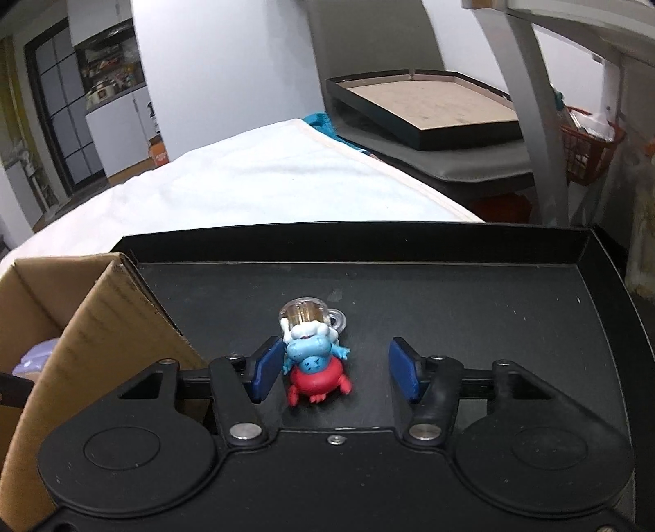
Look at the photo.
Depth reading at point 256,371 in inches? Digits only. 3.7
closer to camera: point 418,52 or point 230,301? point 230,301
Point 310,87 — depth in inches? Digits only. 55.3
Which one's further back, point 564,449 or point 123,205? point 123,205
